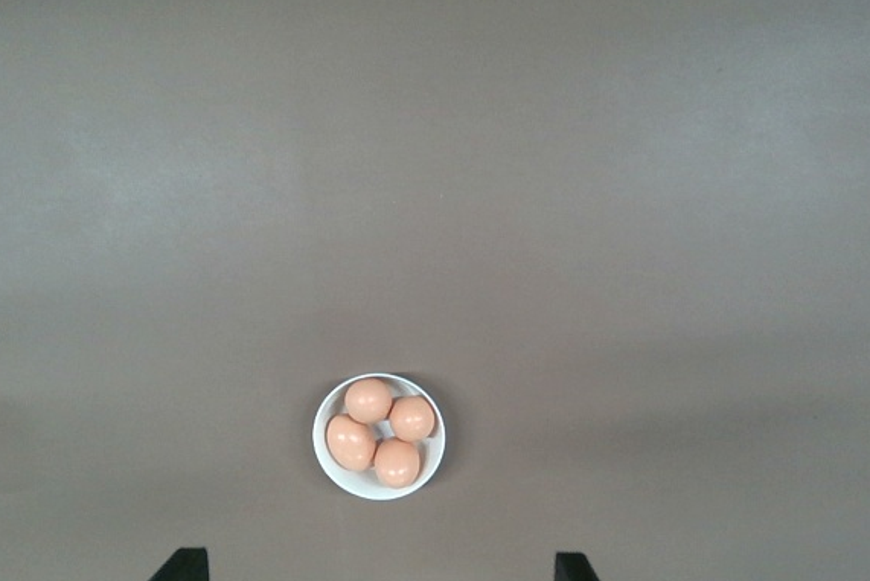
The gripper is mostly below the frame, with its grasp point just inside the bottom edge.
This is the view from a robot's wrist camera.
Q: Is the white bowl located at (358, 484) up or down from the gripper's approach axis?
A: down
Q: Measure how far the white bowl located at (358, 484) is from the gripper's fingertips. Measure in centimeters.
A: about 39.0 cm
